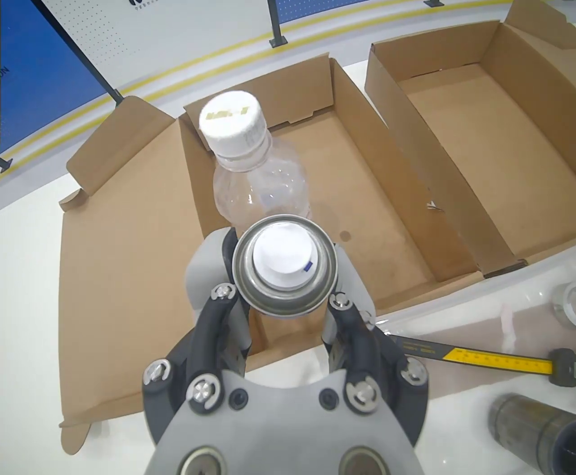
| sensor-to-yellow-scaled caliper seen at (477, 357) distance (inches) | 7.7 |
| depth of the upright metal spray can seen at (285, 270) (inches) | 3.6 |
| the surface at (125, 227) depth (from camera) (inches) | 10.7 |
